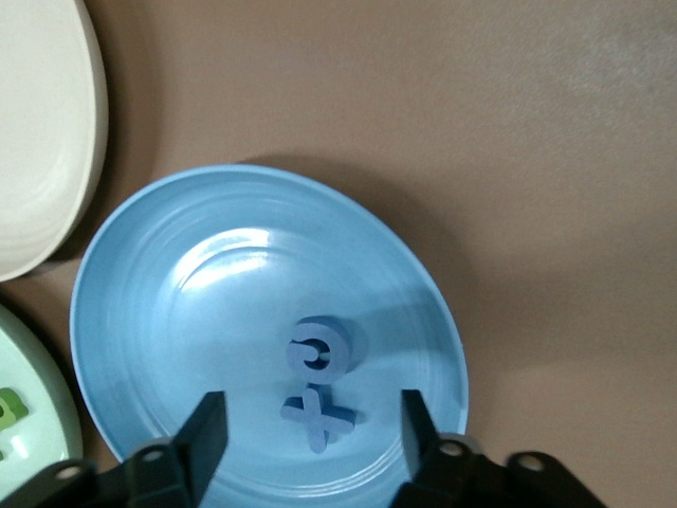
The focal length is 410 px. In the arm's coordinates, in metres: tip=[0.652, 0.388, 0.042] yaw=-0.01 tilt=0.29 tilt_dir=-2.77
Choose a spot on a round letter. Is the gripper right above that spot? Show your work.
Round letter: pixel (316, 347)
Going straight down, the gripper lands at: (334, 369)
Offset right in the image: about -0.009 m
Offset up in the image: about 0.009 m
Image right, in the arm's axes = (cos(yaw), sin(yaw)) = (cos(-0.01), sin(-0.01)) = (1.000, -0.010)
Image up, in the arm's axes = (-sin(yaw), cos(yaw)) = (0.010, 1.000)
Move = offset right * image right + offset up * image up = -0.009 * (1.000, -0.010) + 0.009 * (0.010, 1.000) = (-0.009, 0.009) m
Target = tip + move = (0.652, 0.388) + (-0.009, 0.009) = (0.643, 0.397) m
Distance to move = sqrt((-0.009)^2 + 0.009^2) = 0.013 m
Lined up (within 0.02 m)? 0.013 < 0.02, so yes
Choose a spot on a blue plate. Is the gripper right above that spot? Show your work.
Blue plate: pixel (189, 319)
Going straight down, the gripper lands at: (334, 369)
Offset right in the image: about -0.082 m
Offset up in the image: about 0.014 m
Image right, in the arm's axes = (cos(yaw), sin(yaw)) = (cos(-0.01), sin(-0.01)) = (1.000, -0.010)
Image up, in the arm's axes = (-sin(yaw), cos(yaw)) = (0.010, 1.000)
Move = offset right * image right + offset up * image up = -0.082 * (1.000, -0.010) + 0.014 * (0.010, 1.000) = (-0.082, 0.015) m
Target = tip + move = (0.652, 0.388) + (-0.082, 0.015) = (0.570, 0.403) m
Distance to move = sqrt((-0.082)^2 + 0.015^2) = 0.083 m
Lined up (within 0.02 m)? 0.083 >= 0.02, so no
